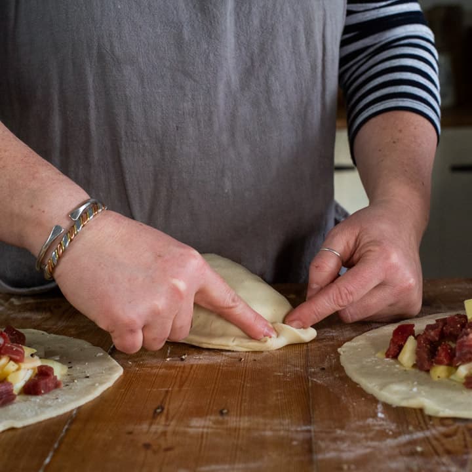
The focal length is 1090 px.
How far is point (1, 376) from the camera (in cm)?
77.0
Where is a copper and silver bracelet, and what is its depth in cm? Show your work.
Location: (69, 236)
Opposite edges: (38, 270), (95, 199)
Apparent span = √((95 - 38)² + (270 - 199)²) = 91 px
True span ≈ 6.3 cm
Distance from the camera = focal length × true span / apparent span = 1090 × 6.3 / 91 = 75.5 cm
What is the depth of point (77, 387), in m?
0.776
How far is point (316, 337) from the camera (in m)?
0.864
